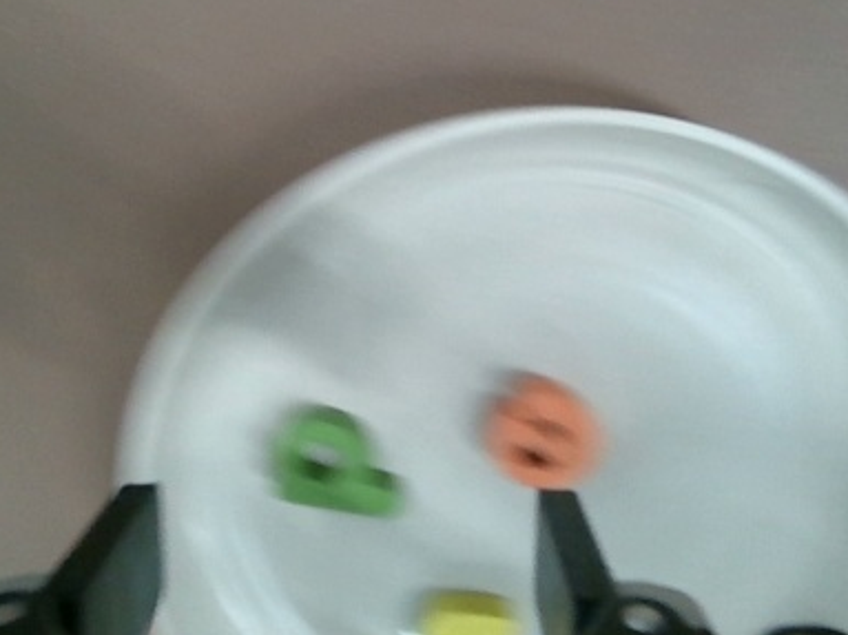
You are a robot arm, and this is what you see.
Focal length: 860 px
Q: What's the range from the camera to the round cream-beige plate at pixel (807, 237)? Tell me briefly.
A: 19.1cm.
Q: The round cream-beige plate at pixel (807, 237) is the target. How far do I shift sideways and vertically to align? Answer in a sentence.
A: Correction is 10.0cm right and 5.1cm up.
